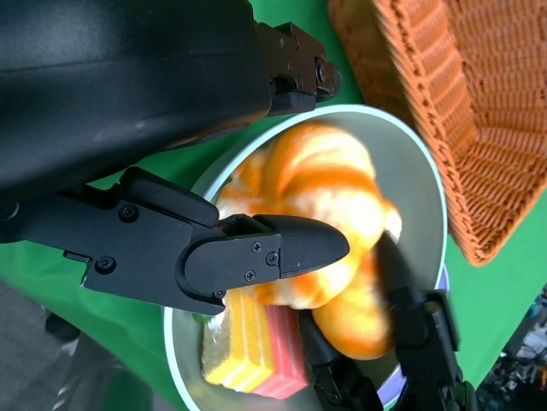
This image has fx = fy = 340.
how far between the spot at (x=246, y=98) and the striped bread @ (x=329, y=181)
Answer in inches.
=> Around 4.4 in
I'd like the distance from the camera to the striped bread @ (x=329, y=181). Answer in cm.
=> Around 18.3 cm
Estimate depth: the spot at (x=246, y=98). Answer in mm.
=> Around 78 mm
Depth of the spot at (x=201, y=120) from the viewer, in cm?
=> Around 6.8 cm
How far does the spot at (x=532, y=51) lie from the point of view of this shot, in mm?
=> Around 304 mm
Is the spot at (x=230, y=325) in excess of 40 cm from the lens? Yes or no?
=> No
